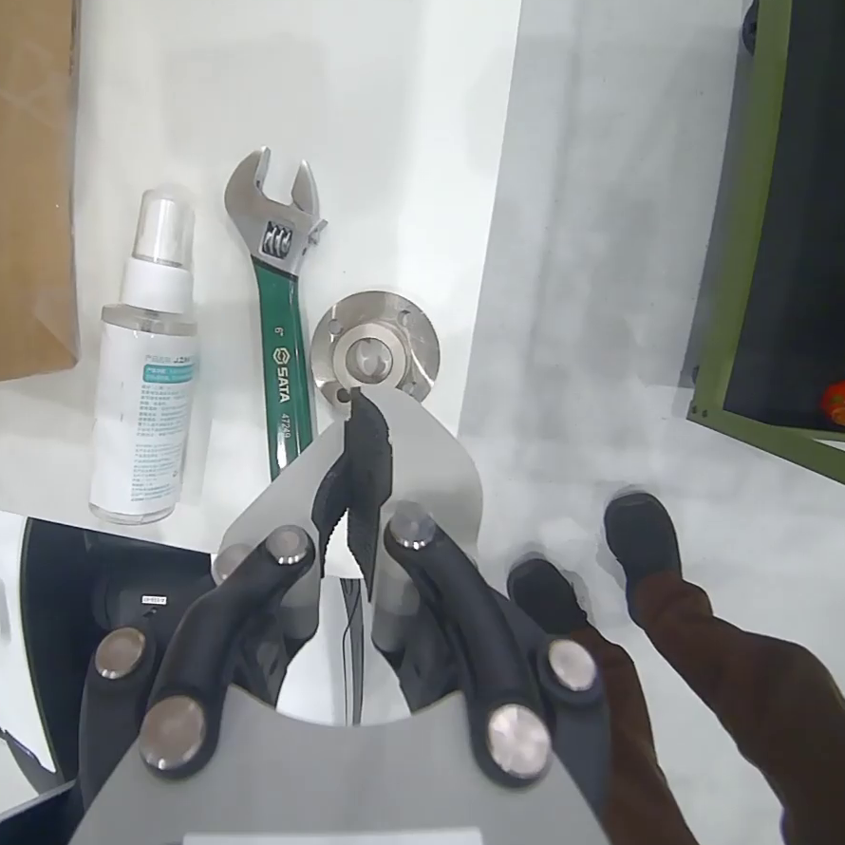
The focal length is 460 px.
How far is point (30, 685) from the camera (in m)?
0.65
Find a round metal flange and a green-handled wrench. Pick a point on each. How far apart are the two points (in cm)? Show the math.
Round metal flange: pixel (373, 357), depth ≈ 18.5 cm
Green-handled wrench: pixel (280, 319), depth ≈ 19.9 cm
Gap in the image plane ≈ 4.4 cm
Depth gap = 19.9 − 18.5 = 1.4 cm
Straight-line distance = √(gap in the image plane² + depth gap²) = √(4.4² + 1.4²) = 4.6 cm
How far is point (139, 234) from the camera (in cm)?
18.1
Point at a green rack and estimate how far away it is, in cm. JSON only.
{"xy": [755, 226], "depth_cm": 55.6}
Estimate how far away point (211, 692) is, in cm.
6.1
